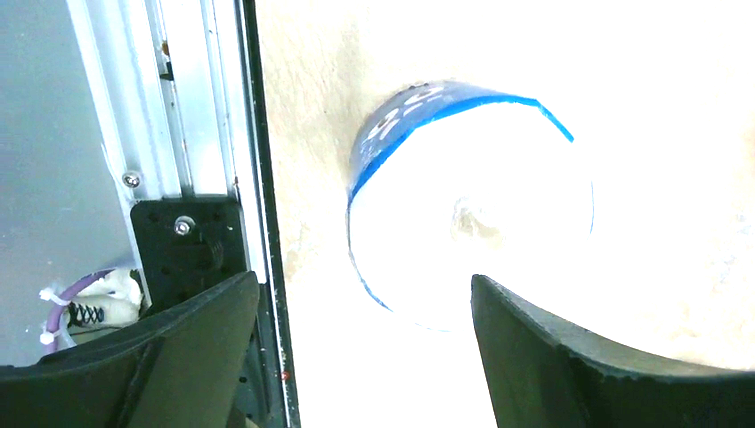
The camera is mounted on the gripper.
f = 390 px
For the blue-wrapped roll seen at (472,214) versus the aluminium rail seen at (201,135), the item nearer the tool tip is the blue-wrapped roll.
